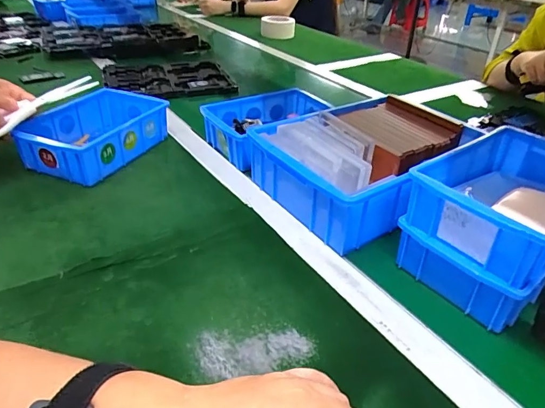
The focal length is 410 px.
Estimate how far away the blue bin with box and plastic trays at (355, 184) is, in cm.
57.0
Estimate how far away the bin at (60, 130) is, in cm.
62.7
